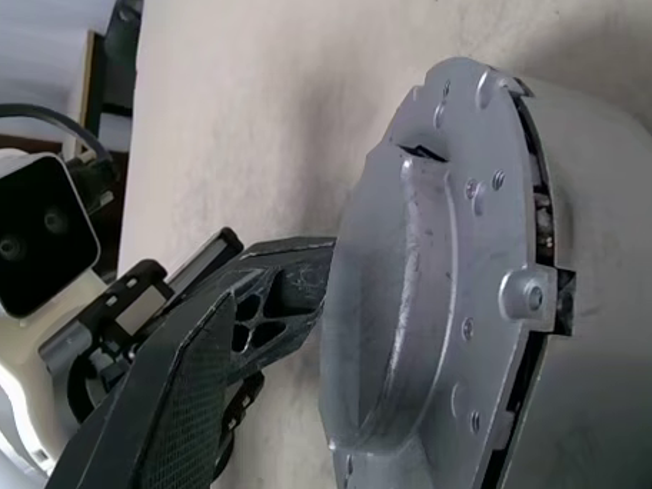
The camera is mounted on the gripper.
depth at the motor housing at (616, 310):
66 millimetres
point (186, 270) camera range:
192 millimetres
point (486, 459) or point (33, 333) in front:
point (486, 459)
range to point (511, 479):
68 millimetres
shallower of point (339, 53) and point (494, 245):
point (494, 245)
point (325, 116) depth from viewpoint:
214 millimetres
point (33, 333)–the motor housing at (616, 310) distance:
162 millimetres
